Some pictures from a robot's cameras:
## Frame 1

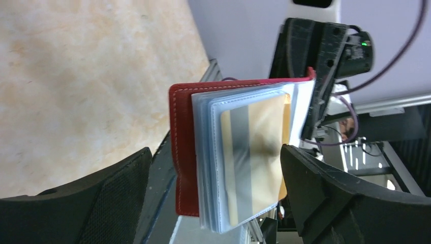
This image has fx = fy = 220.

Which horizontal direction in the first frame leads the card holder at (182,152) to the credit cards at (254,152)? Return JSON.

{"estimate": "right"}

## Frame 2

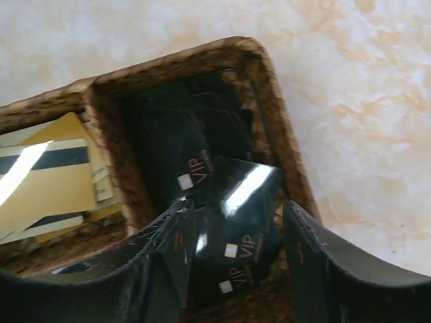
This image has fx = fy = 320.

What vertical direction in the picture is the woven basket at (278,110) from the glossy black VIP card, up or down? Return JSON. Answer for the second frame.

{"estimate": "up"}

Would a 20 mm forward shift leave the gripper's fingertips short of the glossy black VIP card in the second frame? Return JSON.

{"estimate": true}

